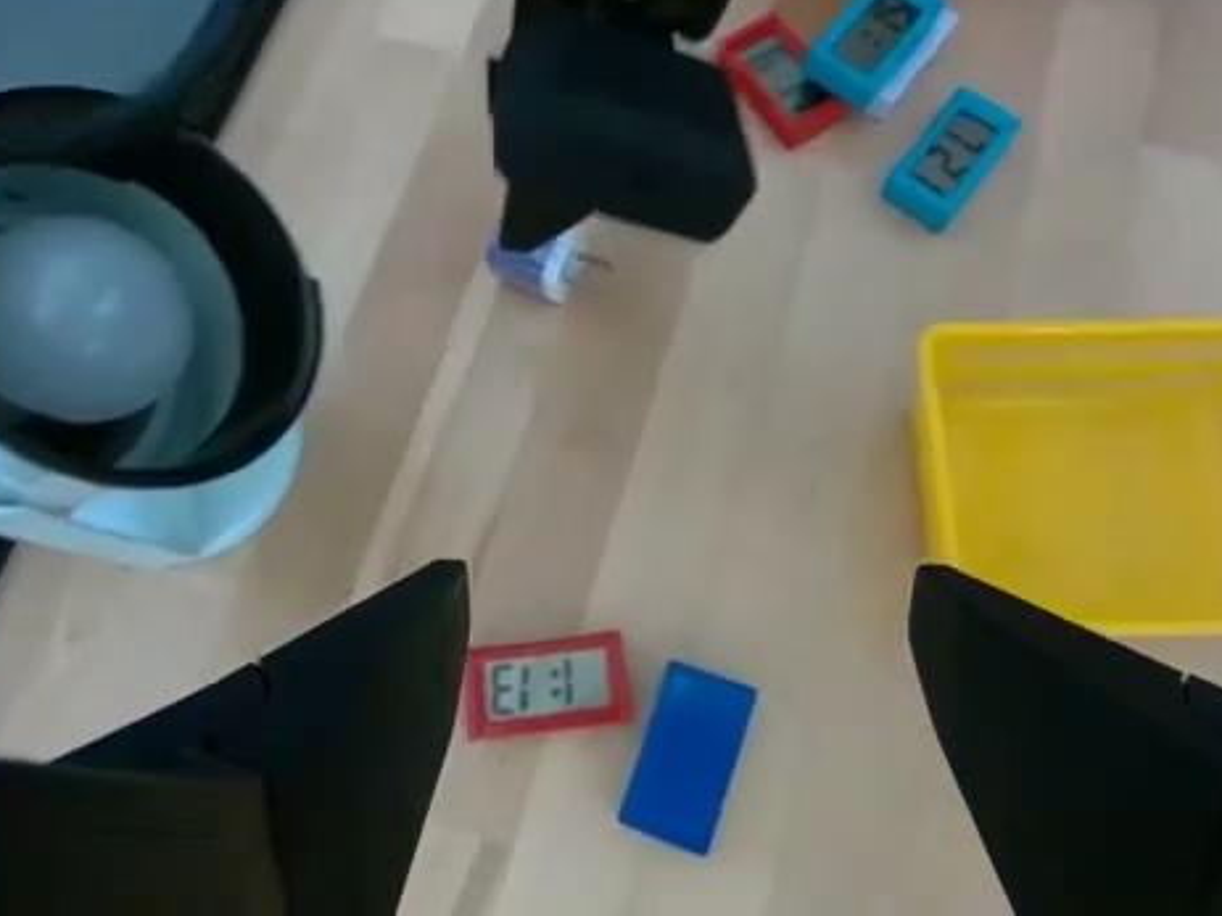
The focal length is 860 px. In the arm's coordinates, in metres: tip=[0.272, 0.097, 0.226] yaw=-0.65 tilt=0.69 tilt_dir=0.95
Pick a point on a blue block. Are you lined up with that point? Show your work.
Blue block: pixel (687, 753)
Going straight down, the gripper lands at: (650, 699)
Offset right in the picture ≈ 0.013 m
Offset up in the picture ≈ -0.020 m
Picture right, in the arm's axes = (cos(yaw), sin(yaw)) = (cos(-0.65), sin(-0.65)) = (0.796, -0.605)
Picture up, in the arm's axes = (-sin(yaw), cos(yaw)) = (0.605, 0.796)
Move = offset right * picture right + offset up * picture up = 0.013 * (0.796, -0.605) + (-0.020) * (0.605, 0.796) = (-0.002, -0.024) m
Target = tip + move = (0.272, 0.097) + (-0.002, -0.024) = (0.270, 0.073) m
Length of the move = sqrt((-0.002)^2 + (-0.024)^2) = 0.024 m
Lined up (within 0.02 m)? 0.024 >= 0.02, so no
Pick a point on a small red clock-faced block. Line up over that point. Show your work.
Small red clock-faced block: pixel (547, 685)
Going straight down, the gripper lands at: (650, 699)
Offset right in the picture ≈ -0.039 m
Offset up in the picture ≈ 0.004 m
Picture right, in the arm's axes = (cos(yaw), sin(yaw)) = (cos(-0.65), sin(-0.65)) = (0.796, -0.605)
Picture up, in the arm's axes = (-sin(yaw), cos(yaw)) = (0.605, 0.796)
Move = offset right * picture right + offset up * picture up = -0.039 * (0.796, -0.605) + 0.004 * (0.605, 0.796) = (-0.029, 0.027) m
Target = tip + move = (0.272, 0.097) + (-0.029, 0.027) = (0.243, 0.124) m
Length of the move = sqrt((-0.029)^2 + 0.027^2) = 0.040 m
Lined up already (within 0.02 m)? 0.040 >= 0.02, so no
